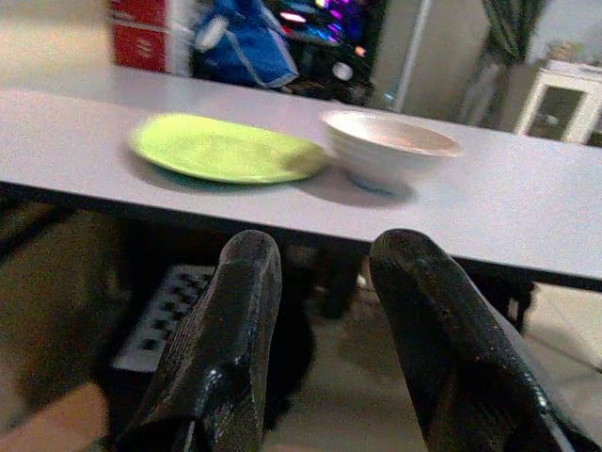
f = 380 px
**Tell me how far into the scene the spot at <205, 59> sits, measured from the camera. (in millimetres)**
About 1011 mm.

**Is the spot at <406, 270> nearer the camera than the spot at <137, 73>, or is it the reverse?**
The spot at <406, 270>.

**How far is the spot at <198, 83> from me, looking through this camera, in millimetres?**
About 882 mm.

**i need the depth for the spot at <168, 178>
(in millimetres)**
About 380 mm.

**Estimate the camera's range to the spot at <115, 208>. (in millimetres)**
About 333 mm.

